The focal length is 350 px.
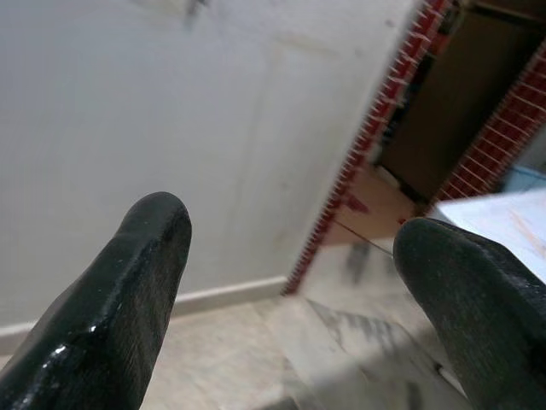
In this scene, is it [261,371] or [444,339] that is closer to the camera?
[444,339]

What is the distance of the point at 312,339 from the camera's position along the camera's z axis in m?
1.060

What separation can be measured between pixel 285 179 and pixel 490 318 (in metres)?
0.829

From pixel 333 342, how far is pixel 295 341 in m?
0.128

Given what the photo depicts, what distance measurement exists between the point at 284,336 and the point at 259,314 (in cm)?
10.1

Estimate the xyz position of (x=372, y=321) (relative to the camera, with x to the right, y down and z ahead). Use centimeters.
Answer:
(33.6, 40.5, 118.3)

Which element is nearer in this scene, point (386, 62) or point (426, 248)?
point (426, 248)

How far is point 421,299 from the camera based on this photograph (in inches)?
3.65

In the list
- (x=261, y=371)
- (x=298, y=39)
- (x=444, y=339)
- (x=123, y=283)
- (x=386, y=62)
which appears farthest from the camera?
(x=261, y=371)

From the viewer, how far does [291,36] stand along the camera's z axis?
666 millimetres

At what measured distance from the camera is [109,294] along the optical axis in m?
0.059

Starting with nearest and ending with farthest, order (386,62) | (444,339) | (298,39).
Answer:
(444,339) < (298,39) < (386,62)

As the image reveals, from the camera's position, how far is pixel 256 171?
0.829 meters

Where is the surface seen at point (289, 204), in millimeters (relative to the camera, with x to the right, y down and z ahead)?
(42, 4, 959)

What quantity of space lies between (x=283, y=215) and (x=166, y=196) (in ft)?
2.897

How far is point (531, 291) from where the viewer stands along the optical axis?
0.064 m

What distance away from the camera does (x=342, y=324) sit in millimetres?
1140

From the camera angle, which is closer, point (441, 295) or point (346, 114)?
point (441, 295)

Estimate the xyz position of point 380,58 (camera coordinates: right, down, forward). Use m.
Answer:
(0.247, -0.334, 0.801)

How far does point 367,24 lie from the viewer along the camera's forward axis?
74.3 cm

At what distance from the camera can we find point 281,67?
70.0cm

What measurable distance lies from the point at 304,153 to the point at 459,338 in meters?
0.807

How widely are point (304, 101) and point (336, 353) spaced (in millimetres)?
741
